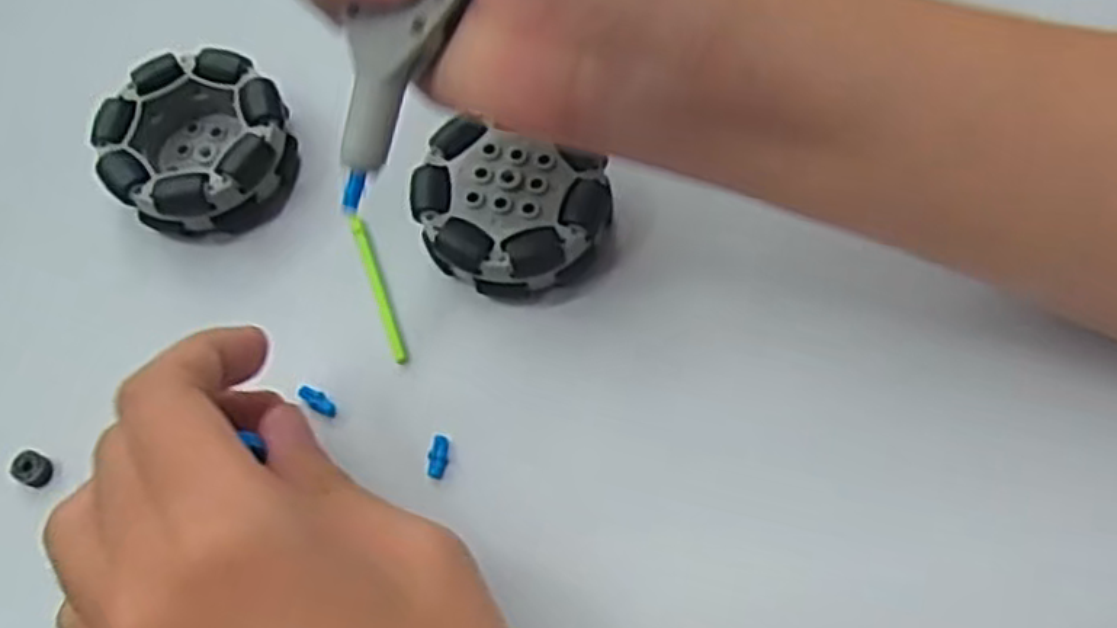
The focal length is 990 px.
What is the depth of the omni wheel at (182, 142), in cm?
33.1
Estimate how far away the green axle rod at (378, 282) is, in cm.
31.7
